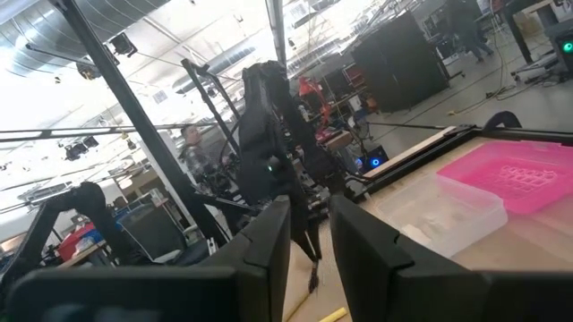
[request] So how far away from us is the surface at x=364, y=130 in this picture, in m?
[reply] Around 5.192 m
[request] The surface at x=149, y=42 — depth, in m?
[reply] Around 3.663 m
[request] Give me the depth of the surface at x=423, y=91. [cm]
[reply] Around 494.7 cm
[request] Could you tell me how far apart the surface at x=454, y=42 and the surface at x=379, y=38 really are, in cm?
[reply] Around 115.4 cm
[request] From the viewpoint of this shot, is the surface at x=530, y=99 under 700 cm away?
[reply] Yes
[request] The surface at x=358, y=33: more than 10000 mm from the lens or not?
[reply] No
